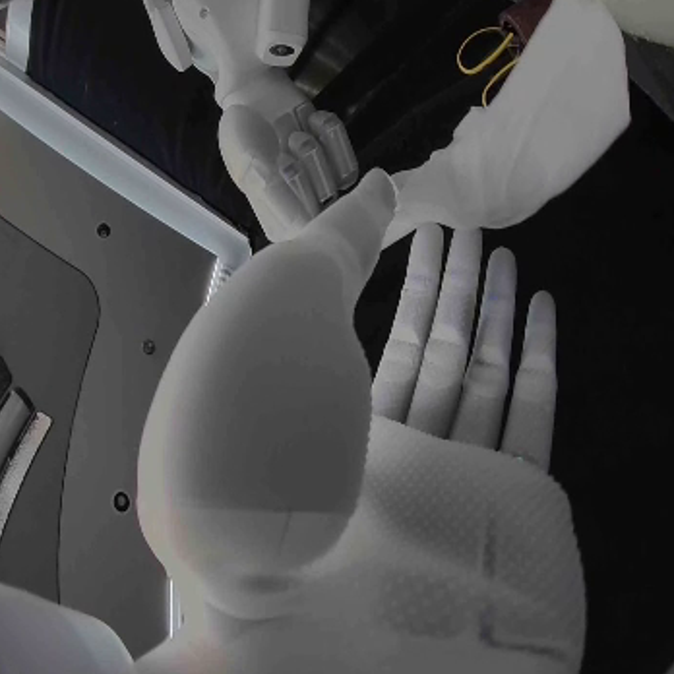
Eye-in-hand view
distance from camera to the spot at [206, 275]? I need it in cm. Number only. 136.6
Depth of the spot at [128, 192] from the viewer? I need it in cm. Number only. 106.3
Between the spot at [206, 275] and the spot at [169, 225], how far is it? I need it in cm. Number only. 31.7
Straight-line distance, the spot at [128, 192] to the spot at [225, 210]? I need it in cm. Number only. 61.8
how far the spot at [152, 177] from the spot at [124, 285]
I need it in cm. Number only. 56.9
